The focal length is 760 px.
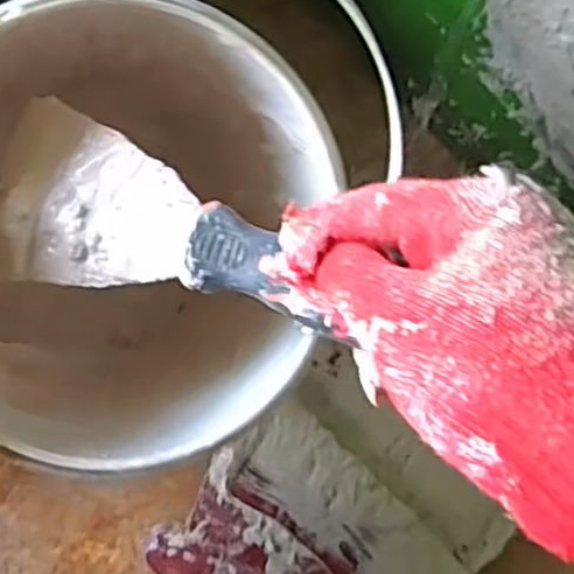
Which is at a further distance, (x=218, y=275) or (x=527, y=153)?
(x=527, y=153)

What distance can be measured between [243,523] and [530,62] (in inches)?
11.68

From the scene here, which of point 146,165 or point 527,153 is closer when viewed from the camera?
point 146,165

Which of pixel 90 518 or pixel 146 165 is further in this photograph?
pixel 90 518

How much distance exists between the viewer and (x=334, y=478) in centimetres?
47.1

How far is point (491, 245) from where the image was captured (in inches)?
8.65

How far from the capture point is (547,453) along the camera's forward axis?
0.681 feet

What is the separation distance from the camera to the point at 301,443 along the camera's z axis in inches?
18.47

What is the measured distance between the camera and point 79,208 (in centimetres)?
28.9

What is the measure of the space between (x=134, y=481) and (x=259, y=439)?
80mm

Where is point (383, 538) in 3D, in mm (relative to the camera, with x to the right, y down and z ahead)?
(48, 134, 474)

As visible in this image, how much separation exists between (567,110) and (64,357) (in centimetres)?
29.9

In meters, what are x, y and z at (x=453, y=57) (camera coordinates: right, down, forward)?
(0.097, -0.136, 0.457)

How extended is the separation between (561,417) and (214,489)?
0.290 m

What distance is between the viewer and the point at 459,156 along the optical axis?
520 mm

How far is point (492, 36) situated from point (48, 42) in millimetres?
238

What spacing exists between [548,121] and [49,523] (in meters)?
0.364

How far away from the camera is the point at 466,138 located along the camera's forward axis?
1.668 feet

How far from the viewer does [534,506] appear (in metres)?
0.212

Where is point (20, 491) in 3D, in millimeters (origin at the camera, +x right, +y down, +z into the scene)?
(-159, 120, 462)

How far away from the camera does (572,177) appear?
1.535ft
